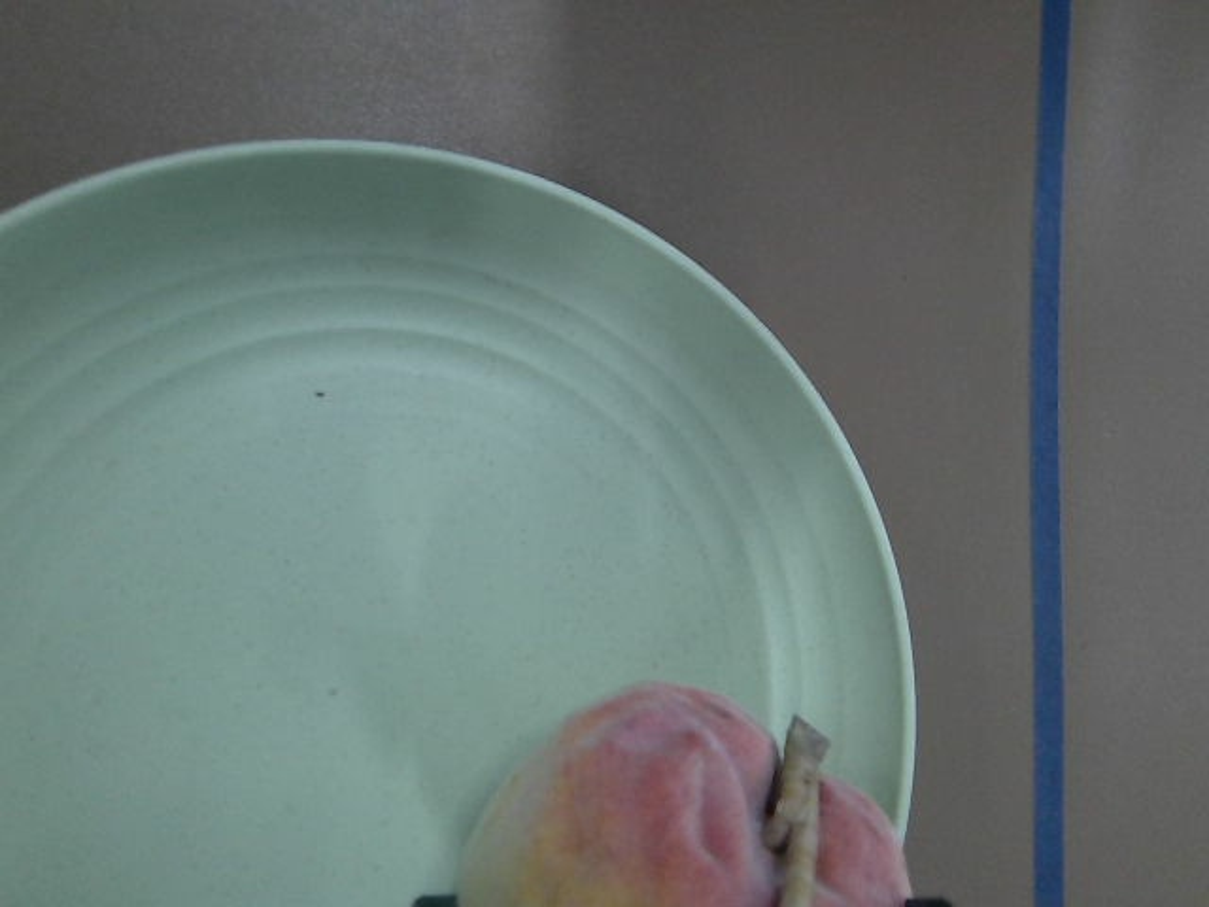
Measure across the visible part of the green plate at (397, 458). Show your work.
Physical span: about 14.7 cm
Edges: (457, 157), (457, 853)
Apparent span = 853 - 157 = 696 px
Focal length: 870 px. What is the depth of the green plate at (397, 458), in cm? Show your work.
Distance = focal length * physical span / apparent span = 870 * 14.7 / 696 = 18.4 cm
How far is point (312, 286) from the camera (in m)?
0.182
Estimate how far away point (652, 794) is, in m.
0.135
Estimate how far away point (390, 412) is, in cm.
19.1
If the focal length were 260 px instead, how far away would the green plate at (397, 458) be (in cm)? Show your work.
Distance = focal length * physical span / apparent span = 260 * 14.7 / 696 = 5.5 cm
